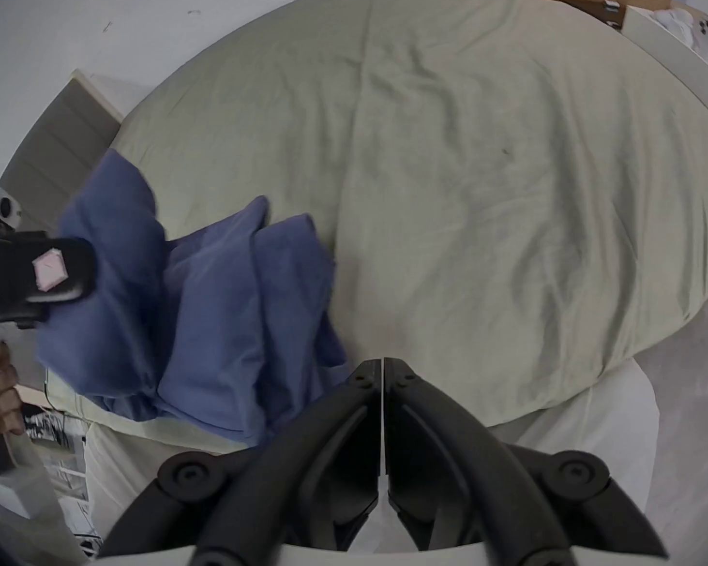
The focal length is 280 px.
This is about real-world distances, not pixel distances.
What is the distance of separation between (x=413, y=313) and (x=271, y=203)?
165 mm

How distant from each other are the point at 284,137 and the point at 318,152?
61 millimetres

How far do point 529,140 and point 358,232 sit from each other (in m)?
0.17

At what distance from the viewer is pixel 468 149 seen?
0.637 ft

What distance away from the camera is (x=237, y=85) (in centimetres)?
37.9

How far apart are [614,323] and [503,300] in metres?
0.08

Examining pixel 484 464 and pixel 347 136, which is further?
pixel 347 136

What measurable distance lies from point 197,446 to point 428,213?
277 millimetres

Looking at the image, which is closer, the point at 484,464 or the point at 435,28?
the point at 484,464

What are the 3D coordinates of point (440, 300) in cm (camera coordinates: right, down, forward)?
(5.5, 1.2, 17.0)

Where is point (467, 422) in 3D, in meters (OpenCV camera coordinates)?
(0.030, 0.040, 0.067)

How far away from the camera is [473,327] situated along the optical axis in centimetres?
15.8

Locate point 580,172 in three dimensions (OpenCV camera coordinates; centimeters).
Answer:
(17.9, -8.2, 15.4)

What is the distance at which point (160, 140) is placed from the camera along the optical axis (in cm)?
42.5

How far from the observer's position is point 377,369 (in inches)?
3.97

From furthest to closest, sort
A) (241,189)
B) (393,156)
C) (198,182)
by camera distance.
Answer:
1. (198,182)
2. (241,189)
3. (393,156)

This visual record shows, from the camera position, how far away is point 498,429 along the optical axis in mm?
142

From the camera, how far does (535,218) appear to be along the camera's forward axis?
161 millimetres

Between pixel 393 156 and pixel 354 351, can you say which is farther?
pixel 393 156

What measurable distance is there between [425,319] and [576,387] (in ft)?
0.36

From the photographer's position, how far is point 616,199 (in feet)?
0.45

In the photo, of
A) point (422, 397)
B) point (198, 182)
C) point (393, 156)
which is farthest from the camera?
point (198, 182)

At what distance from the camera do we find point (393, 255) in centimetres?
18.8
